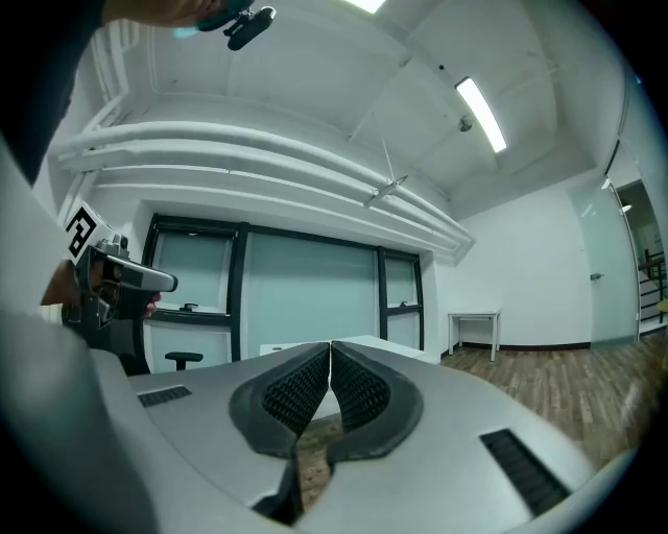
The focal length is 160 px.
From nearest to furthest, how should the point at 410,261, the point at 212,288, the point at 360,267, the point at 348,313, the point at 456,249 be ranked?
the point at 212,288 → the point at 348,313 → the point at 360,267 → the point at 410,261 → the point at 456,249

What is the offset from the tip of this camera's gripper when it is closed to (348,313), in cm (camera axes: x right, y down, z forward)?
(17.9, 52.9, 172.2)

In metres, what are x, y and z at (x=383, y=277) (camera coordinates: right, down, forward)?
(0.669, 0.178, 2.053)

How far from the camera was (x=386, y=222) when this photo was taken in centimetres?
189.0

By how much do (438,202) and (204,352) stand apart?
4.211m

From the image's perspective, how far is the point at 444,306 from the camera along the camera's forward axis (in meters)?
2.260

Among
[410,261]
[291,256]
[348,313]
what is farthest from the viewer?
[410,261]

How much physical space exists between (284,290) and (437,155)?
3.172 m

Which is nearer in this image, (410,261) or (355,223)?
(355,223)

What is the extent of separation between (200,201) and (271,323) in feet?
4.172

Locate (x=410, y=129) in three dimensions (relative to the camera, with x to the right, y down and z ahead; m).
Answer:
(1.120, -1.963, 1.741)

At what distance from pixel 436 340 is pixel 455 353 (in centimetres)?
63.6

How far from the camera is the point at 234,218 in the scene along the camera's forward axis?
1.310 meters

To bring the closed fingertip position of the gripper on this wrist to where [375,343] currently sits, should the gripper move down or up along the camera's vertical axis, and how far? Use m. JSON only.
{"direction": "down", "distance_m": 0.558}

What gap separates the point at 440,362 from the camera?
6.329ft

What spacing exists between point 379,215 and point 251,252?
1488 mm

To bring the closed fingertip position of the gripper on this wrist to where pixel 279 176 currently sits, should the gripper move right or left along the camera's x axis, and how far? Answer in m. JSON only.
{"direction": "left", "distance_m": 0.417}

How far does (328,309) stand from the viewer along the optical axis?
1726 millimetres

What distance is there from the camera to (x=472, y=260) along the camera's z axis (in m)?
2.428

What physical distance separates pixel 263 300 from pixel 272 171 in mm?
1150

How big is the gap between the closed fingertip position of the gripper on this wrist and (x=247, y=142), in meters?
1.172

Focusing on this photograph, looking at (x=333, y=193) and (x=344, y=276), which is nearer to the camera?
(x=333, y=193)

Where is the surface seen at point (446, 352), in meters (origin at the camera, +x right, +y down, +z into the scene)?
(1.913, 1.487, 2.147)

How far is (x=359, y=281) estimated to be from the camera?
198.7cm

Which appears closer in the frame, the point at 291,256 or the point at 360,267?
the point at 291,256

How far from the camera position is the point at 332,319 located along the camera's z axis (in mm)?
1726

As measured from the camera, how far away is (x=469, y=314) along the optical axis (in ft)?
6.716
